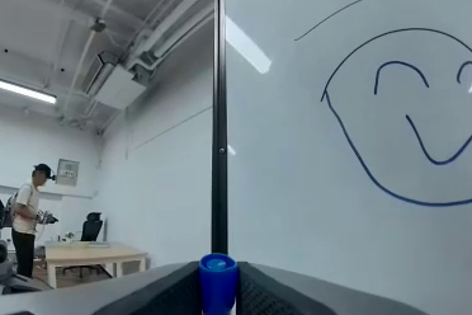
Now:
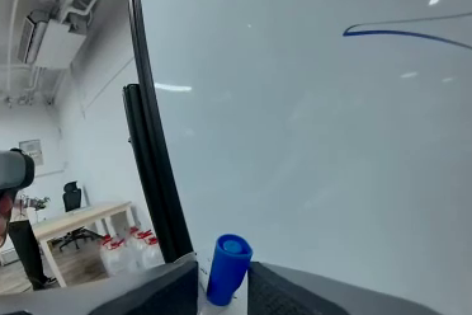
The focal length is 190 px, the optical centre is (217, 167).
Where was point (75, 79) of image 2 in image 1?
[127, 121]
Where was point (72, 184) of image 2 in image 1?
[96, 215]
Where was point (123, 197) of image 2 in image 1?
[140, 247]
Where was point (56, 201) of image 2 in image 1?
[75, 226]
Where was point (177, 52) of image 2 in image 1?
hidden
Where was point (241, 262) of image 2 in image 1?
on the gripper
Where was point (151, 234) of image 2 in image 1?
hidden
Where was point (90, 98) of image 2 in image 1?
[136, 143]
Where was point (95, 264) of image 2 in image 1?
hidden
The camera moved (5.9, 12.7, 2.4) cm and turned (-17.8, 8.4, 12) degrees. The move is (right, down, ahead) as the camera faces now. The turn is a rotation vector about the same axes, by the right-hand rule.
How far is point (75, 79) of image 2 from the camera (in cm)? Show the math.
In image 1: (127, 121)
Lens distortion: too large to triangulate
Depth by eye ≈ 255.0 cm
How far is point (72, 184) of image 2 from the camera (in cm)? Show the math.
In image 1: (96, 215)
Lens distortion: too large to triangulate
Depth by eye ≈ 302.6 cm
